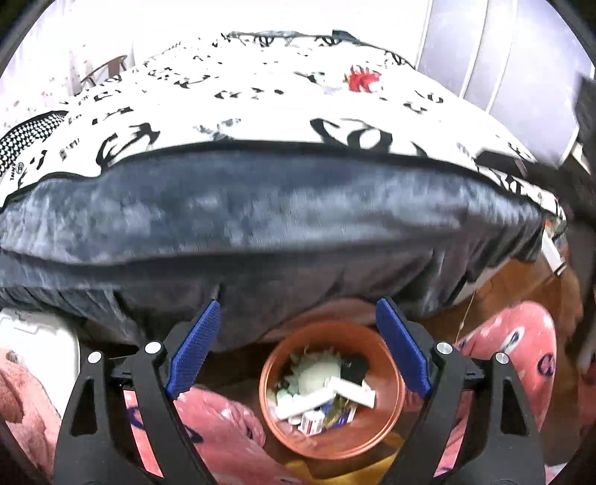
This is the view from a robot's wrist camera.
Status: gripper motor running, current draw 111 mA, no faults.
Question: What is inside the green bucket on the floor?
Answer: The bucket is orange-brown rather than green, and it holds what looks like crumpled trash and small packages.

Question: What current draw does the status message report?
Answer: The status message reports a current draw of 111 mA.

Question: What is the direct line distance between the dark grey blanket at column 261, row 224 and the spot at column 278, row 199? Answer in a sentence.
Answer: Taking depth into account, the dark grey blanket at column 261, row 224 and the spot at column 278, row 199 are 0.9in apart.

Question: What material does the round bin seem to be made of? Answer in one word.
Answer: Plastic

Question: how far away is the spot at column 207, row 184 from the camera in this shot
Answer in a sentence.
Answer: From the lens, the spot at column 207, row 184 is about 6.2in away.

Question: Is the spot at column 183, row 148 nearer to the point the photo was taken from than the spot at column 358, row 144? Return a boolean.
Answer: true

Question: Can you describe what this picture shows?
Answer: A gripper with two blue-padded fingers is in front of a bed with a black-and-white patterned cover, with a bin of litter on the floor and someone's legs in pink patterned clothing nearby.

